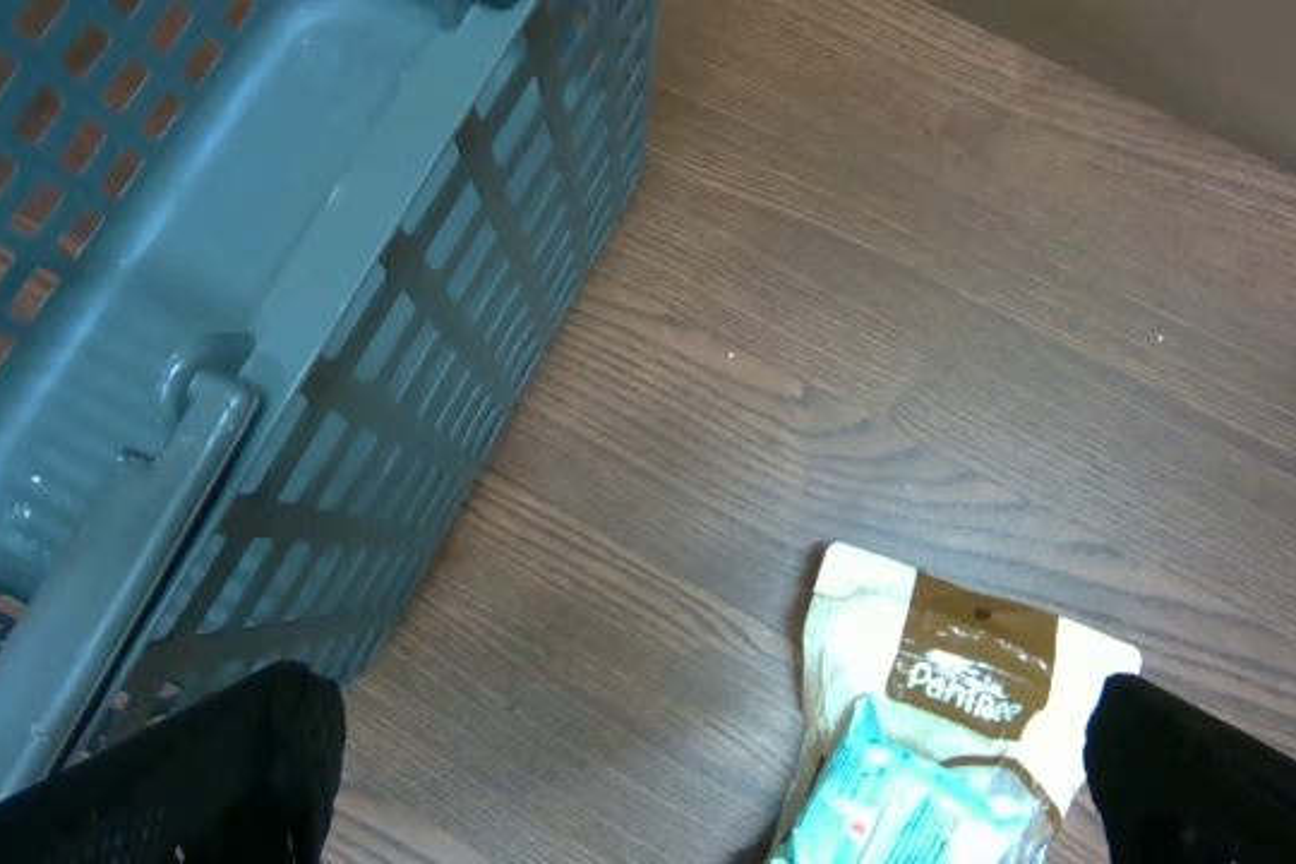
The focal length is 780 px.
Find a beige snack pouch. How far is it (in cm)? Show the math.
Position in the image: (956, 675)
Endpoints: (806, 701), (1077, 791)
Span in pixels = √((1077 − 806)² + (791 − 701)²) = 286 px
Actual span ≈ 12.9 cm
Depth = focal length × actual span ÷ span in pixels = 780 × 12.9 ÷ 286 = 35.2 cm
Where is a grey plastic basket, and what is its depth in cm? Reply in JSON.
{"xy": [284, 193], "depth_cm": 42.7}
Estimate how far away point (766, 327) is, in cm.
43.0
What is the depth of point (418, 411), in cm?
27.4
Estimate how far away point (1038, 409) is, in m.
0.422
